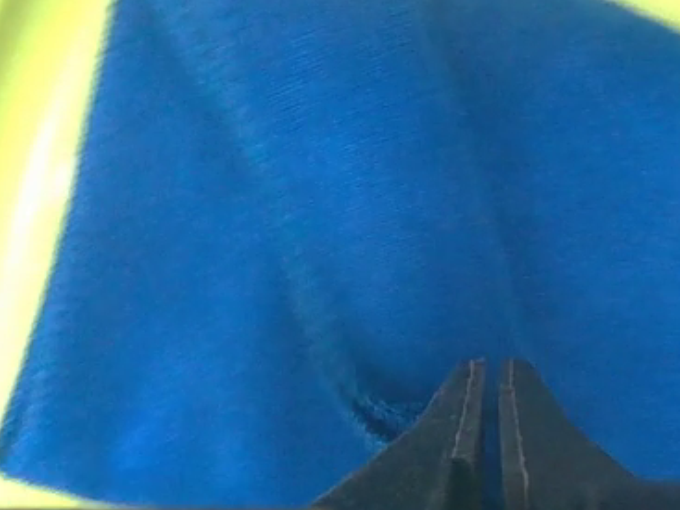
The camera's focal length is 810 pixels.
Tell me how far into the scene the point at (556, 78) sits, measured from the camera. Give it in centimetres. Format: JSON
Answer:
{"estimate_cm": 15.8}
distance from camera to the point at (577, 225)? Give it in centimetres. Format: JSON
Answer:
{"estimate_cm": 16.4}
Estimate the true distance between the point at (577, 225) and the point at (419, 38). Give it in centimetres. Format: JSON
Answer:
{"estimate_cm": 5.0}
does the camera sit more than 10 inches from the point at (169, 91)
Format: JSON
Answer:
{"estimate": false}
